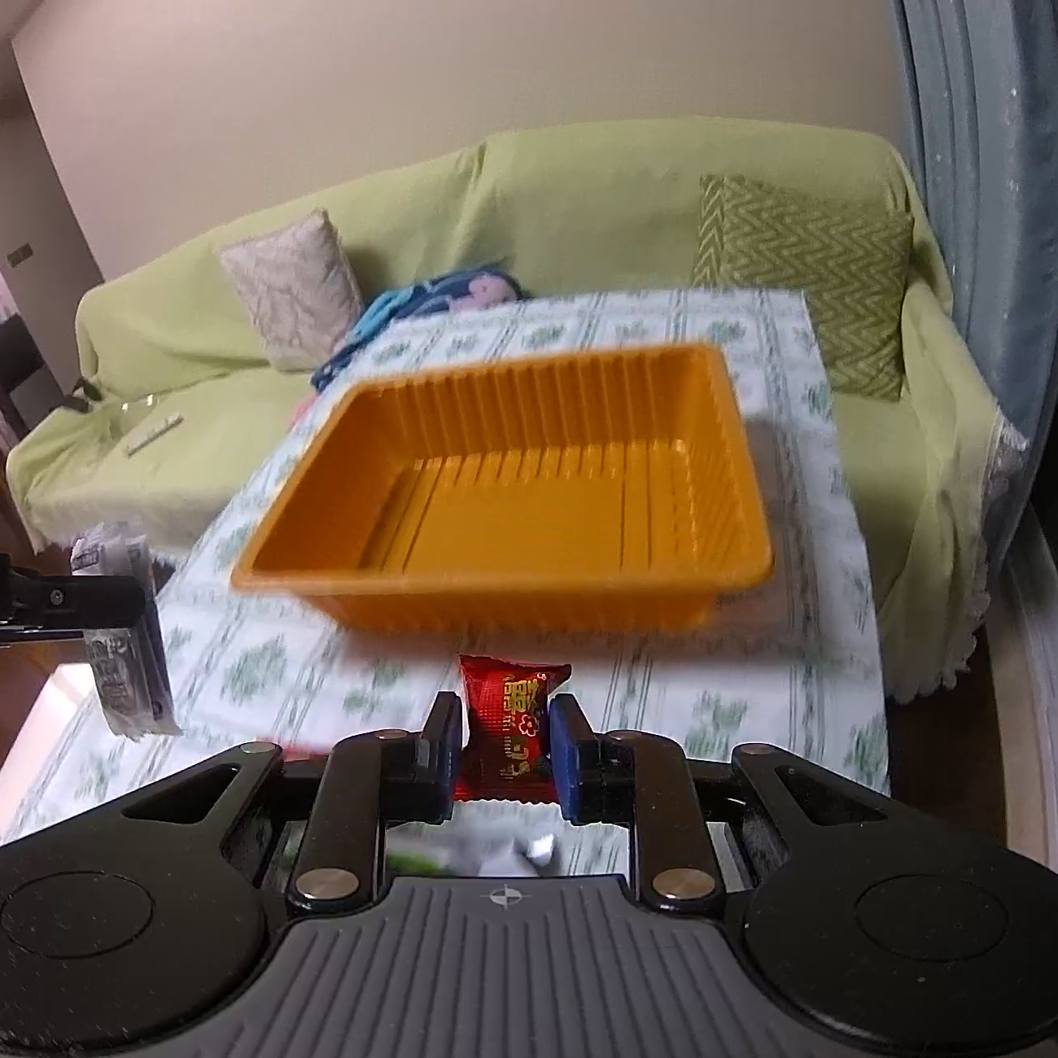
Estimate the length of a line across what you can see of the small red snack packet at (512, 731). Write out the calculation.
Real span: about 3.1 cm
Endpoints: (510, 798), (516, 663)
Span in pixels = sqrt((516 - 510)^2 + (798 - 663)^2) = 135 px
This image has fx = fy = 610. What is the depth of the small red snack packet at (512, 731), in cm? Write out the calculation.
Depth = focal length * real span / span in pixels = 610 * 3.1 / 135 = 14.0 cm
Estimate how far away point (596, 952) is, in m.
0.047
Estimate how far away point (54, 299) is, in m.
2.509
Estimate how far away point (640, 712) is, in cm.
27.4
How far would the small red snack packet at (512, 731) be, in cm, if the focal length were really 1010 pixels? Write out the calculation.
Depth = focal length * real span / span in pixels = 1010 * 3.1 / 135 = 23.2 cm
